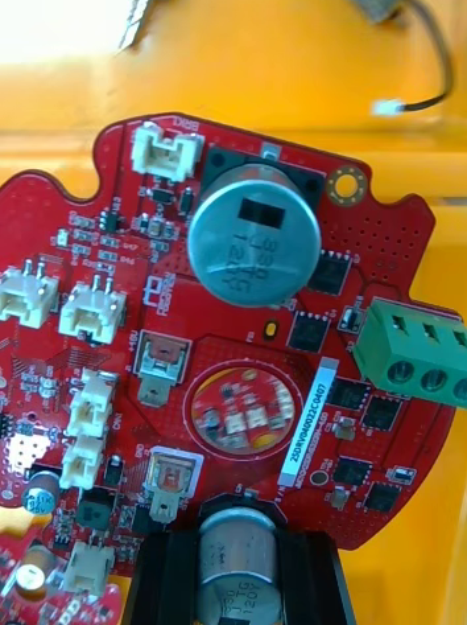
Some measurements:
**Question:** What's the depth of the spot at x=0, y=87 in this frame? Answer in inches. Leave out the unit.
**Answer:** 8.4

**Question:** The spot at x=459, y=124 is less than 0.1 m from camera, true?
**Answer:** No.

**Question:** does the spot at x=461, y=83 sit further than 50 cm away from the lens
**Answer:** No.

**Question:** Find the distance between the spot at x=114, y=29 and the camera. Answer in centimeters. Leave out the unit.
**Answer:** 20.9

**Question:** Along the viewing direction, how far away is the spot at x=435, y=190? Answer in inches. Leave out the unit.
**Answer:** 6.9

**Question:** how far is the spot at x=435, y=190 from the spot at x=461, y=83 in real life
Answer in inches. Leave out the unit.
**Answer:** 2.9

